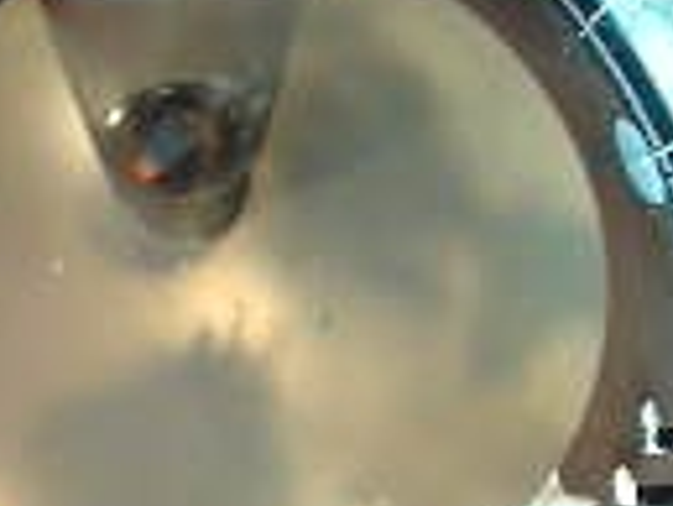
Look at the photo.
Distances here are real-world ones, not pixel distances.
From pixel 65,461, how far is pixel 315,226? Reply in plain English. Answer: About 12.2 inches.
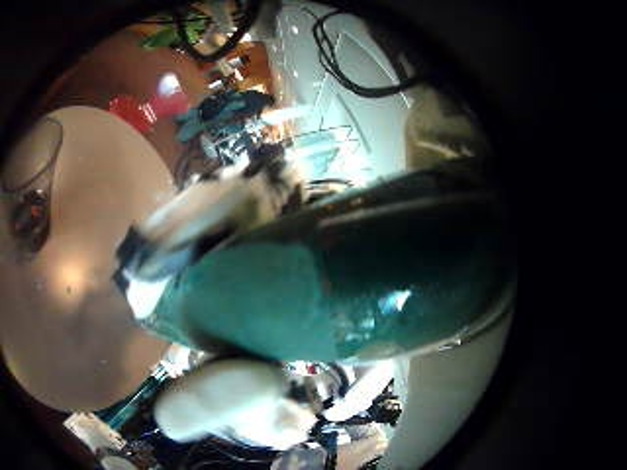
From pixel 183,155, how far is pixel 142,335? Reply in plain English. Answer: About 93.1 inches.
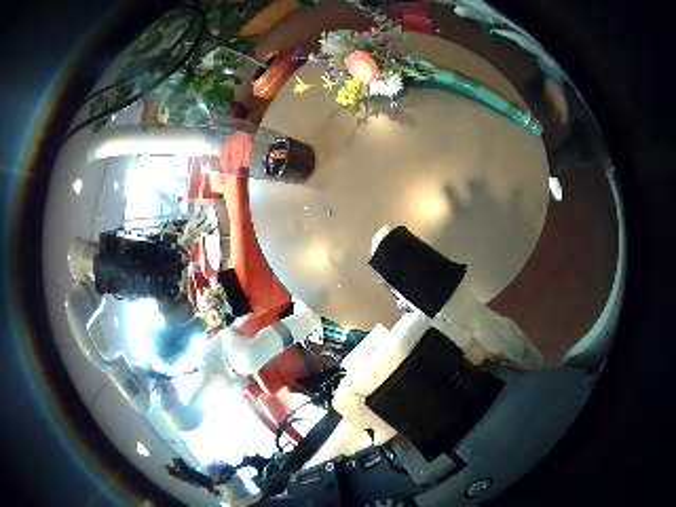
From pixel 271,151, how far is pixel 453,163? Reply in plain English. Answer: About 14.1 inches.
